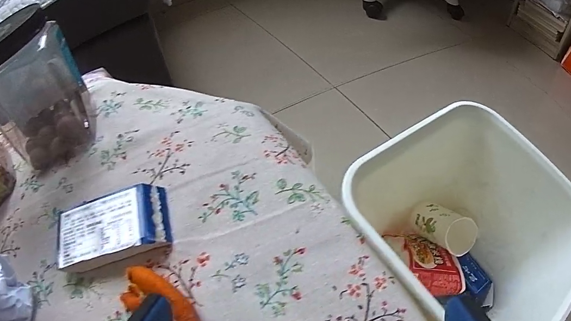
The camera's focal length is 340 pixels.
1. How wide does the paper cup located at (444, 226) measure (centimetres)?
4.9 centimetres
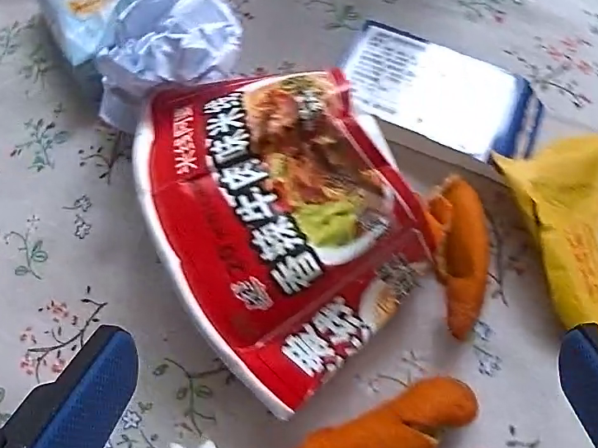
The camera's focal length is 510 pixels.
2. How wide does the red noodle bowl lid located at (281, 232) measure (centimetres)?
8.3 centimetres
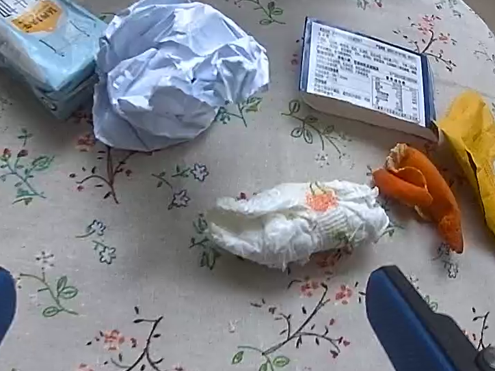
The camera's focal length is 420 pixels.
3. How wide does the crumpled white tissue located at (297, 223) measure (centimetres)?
3.9 centimetres
